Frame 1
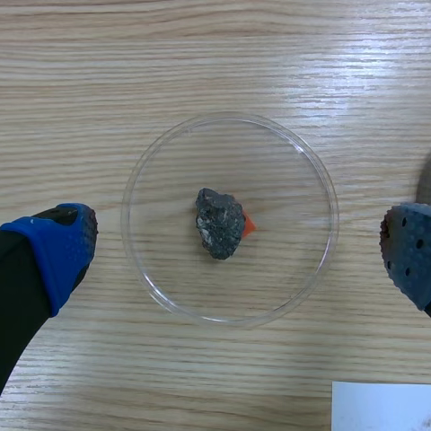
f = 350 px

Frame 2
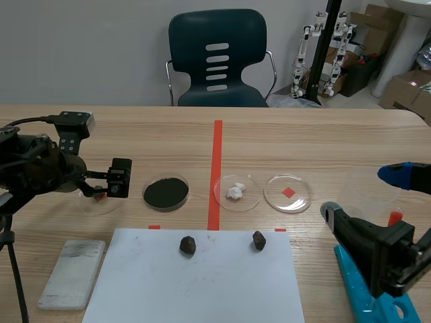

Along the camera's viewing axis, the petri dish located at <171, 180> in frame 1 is 15.9 cm out.
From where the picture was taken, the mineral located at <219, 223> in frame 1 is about 14.2 cm away.
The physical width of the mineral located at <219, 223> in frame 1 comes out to 2.0 cm.
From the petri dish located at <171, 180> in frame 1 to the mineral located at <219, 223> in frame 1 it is 3.3 cm.
